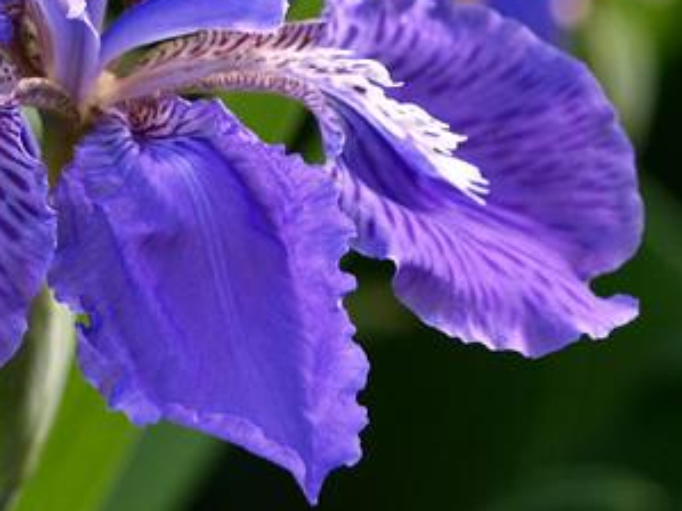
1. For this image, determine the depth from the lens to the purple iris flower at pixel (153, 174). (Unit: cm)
31.6 cm.
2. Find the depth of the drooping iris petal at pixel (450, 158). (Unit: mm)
327 mm.
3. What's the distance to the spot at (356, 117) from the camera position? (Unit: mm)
331 mm.
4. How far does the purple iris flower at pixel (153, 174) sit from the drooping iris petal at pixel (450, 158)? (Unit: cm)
3.2 cm.
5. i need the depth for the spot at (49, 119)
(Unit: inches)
13.2 in.
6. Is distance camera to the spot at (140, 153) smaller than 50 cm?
Yes.
